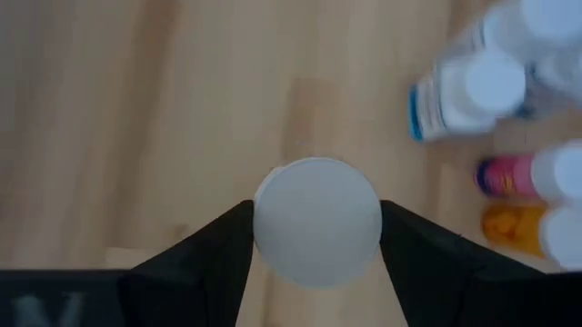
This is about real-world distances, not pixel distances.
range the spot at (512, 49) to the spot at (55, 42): 36 centimeters
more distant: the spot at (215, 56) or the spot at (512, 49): the spot at (215, 56)
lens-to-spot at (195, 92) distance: 26 centimeters
